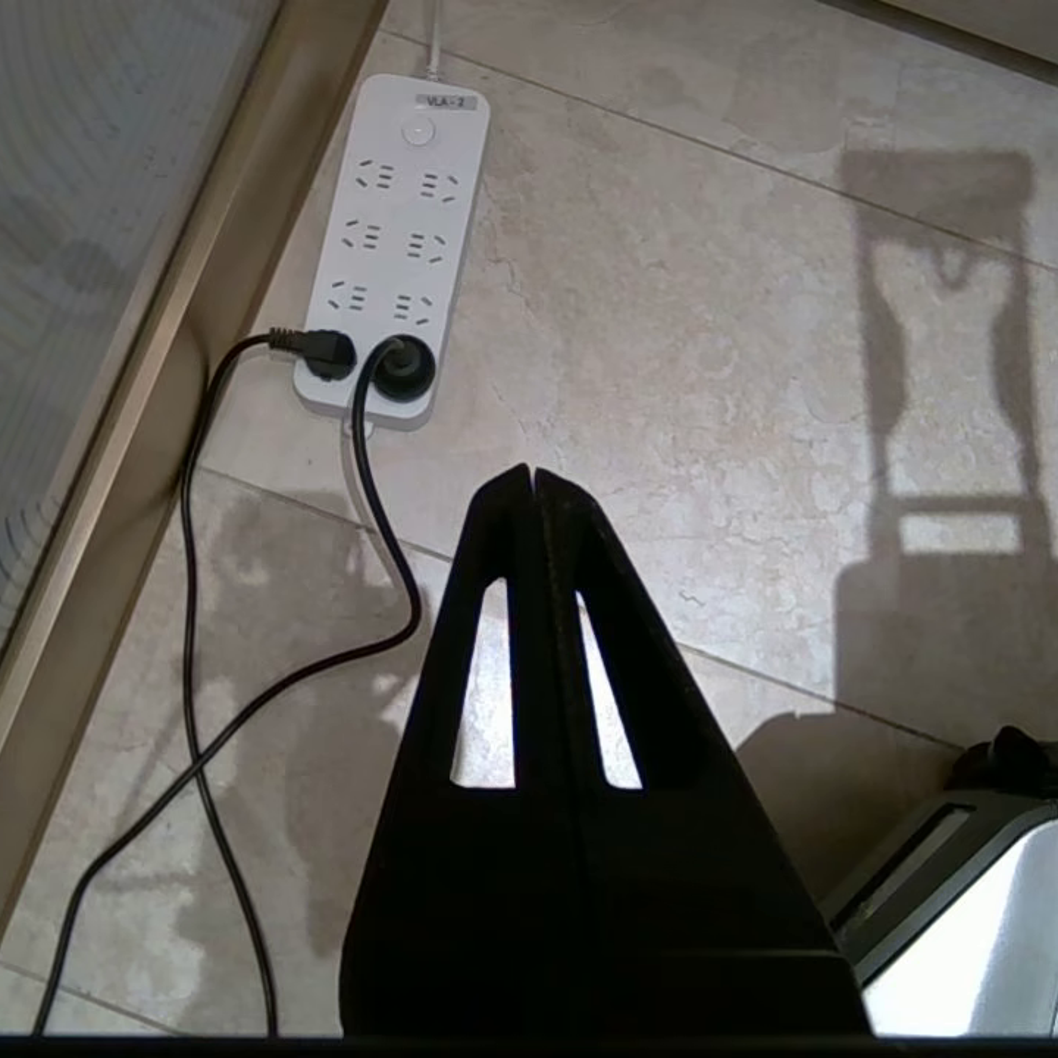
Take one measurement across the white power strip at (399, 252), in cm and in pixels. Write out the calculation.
Physical span ≈ 8.7 cm
Endpoints: (327, 236), (460, 266)
Span in pixels = √((460 − 327)² + (266 − 236)²) = 136 px
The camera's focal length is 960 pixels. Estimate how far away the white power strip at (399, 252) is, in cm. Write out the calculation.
Distance = focal length × physical span ÷ span in pixels = 960 × 8.7 ÷ 136 = 61.4 cm
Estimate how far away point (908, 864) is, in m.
0.445
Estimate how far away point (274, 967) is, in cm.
58.0
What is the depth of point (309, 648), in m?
0.602
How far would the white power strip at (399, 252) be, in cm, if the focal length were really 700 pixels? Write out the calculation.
Distance = focal length × physical span ÷ span in pixels = 700 × 8.7 ÷ 136 = 44.8 cm
